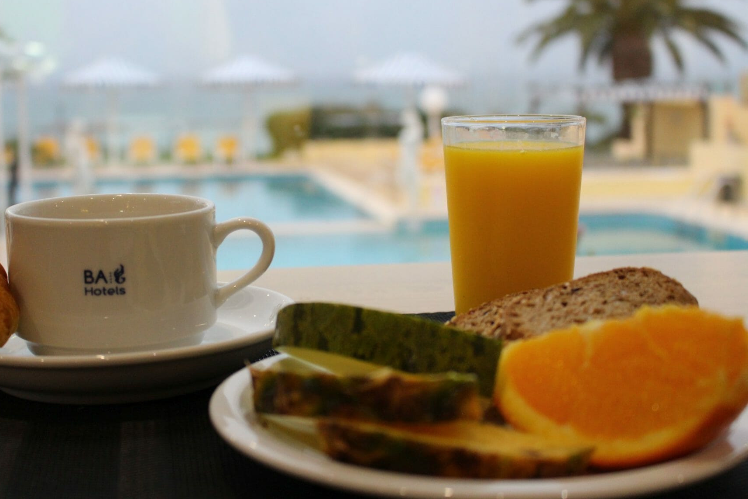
Depth comparison of the spot at x=290, y=358 and the glass of orange juice at x=511, y=201: the farther is the glass of orange juice at x=511, y=201.
The estimated depth of the slice of brown bread at x=572, y=304 from the camera is 51.1 cm.
The distance of the slice of brown bread at x=572, y=304 from the white coffee cup at x=121, y=270 is about 19.0 cm.
